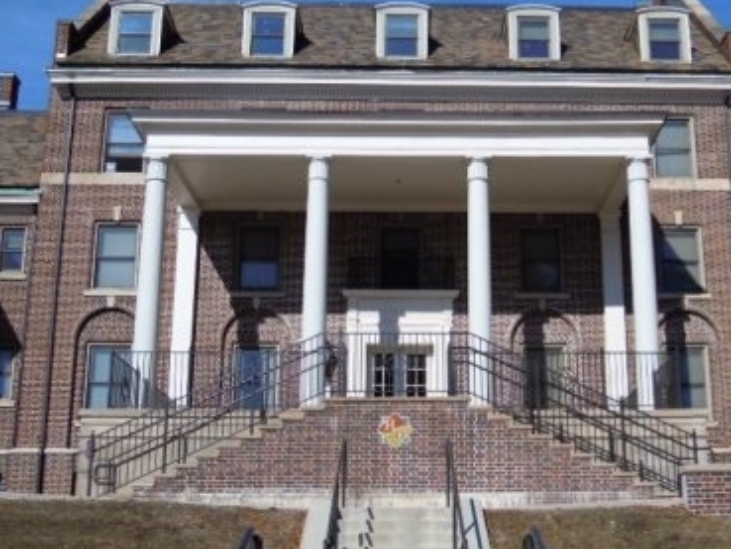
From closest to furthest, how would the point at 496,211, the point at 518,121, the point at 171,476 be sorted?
the point at 171,476 < the point at 518,121 < the point at 496,211

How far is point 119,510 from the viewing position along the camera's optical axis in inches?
565

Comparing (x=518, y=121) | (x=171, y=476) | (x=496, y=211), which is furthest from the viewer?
(x=496, y=211)

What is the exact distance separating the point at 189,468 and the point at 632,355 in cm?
921

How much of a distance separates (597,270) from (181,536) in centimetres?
1380

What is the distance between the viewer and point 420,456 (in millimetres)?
16844

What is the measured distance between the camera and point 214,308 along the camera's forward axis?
79.2ft

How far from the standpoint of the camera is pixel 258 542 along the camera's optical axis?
7.49 m

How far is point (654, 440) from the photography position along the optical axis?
18.4m

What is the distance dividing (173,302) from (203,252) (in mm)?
1386

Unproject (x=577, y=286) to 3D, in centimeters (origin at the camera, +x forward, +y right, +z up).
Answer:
(2399, 490, -27)

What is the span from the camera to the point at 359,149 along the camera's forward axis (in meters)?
21.1

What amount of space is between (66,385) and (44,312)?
5.93 ft

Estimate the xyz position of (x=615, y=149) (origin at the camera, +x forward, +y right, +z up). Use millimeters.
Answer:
(20932, 5017, 2512)

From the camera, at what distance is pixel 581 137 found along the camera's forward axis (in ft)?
69.0

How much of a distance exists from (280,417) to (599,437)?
5.56m

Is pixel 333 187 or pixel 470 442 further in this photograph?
pixel 333 187

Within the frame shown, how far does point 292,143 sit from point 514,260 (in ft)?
20.3

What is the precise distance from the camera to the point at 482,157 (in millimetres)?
20872

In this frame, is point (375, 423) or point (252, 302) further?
point (252, 302)

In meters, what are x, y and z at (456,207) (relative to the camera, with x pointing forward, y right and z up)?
(24.30, 2.12, 1.56)

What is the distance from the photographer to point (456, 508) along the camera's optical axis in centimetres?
1228

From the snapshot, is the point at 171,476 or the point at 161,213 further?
the point at 161,213
